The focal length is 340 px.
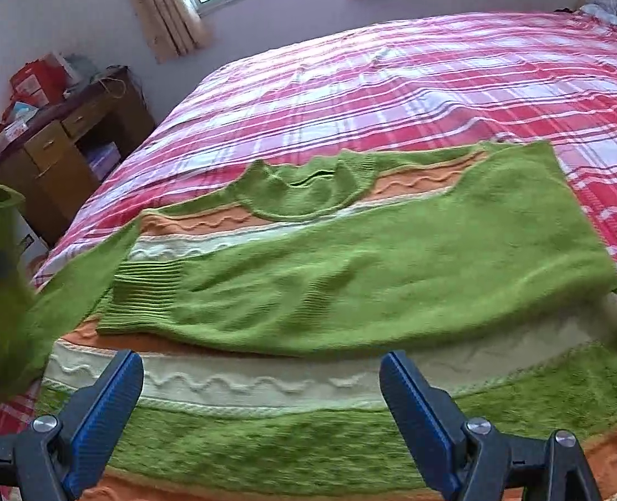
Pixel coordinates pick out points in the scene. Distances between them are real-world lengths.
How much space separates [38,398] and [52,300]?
11.0 centimetres

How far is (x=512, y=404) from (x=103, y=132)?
7.116 feet

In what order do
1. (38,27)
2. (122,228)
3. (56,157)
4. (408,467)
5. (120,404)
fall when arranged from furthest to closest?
(38,27) → (56,157) → (122,228) → (408,467) → (120,404)

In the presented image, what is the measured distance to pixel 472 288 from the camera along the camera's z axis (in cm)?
16.9

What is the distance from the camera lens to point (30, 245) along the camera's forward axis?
1273 millimetres

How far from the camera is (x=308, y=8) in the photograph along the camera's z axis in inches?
62.59

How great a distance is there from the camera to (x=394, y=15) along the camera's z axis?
5.156 feet

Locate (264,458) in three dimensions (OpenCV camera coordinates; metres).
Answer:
(-0.017, 0.093, 0.132)

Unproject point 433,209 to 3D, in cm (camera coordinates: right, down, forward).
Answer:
(8.7, -2.8, 22.4)

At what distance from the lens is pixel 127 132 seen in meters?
1.736

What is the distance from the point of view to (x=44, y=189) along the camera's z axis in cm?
114.4

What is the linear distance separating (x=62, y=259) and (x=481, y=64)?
68.0 centimetres

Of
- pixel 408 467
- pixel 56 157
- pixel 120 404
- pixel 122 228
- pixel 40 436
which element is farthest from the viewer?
pixel 56 157

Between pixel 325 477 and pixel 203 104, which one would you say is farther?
pixel 203 104

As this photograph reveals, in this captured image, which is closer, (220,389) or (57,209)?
(220,389)

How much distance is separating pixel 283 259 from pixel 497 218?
0.148 meters

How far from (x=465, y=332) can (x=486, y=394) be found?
0.033m

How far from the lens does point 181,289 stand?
0.234 m

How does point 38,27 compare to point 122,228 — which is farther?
point 38,27

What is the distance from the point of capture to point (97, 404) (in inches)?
2.88

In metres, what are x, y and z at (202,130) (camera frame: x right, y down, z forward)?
(-0.175, -0.207, 0.538)

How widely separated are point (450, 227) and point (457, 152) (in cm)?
10.2

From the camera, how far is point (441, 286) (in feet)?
0.581
